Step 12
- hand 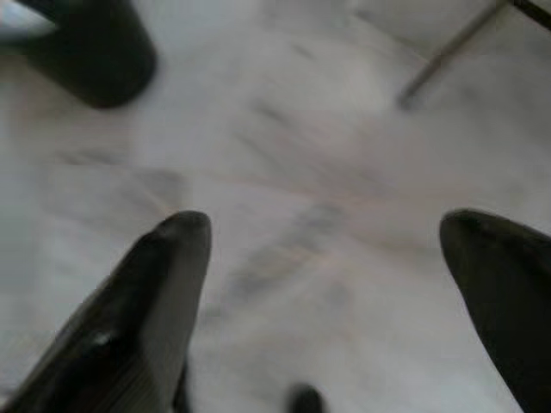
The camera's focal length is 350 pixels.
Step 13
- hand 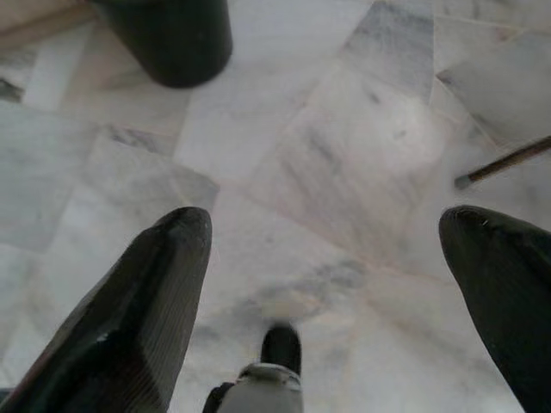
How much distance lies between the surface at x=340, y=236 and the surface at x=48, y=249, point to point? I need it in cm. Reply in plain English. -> The distance is about 62.6 centimeters.
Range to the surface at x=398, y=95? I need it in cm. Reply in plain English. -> About 77.9 centimeters.
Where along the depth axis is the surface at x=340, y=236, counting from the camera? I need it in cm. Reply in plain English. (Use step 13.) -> Somewhere near 70.6 centimeters.
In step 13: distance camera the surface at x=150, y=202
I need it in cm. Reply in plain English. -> The depth is 75.6 centimeters.
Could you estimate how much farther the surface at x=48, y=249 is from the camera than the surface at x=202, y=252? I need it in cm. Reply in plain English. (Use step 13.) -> Depth difference is 66.6 centimeters.
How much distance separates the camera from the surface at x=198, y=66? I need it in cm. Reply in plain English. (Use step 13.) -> The depth is 79.2 centimeters.
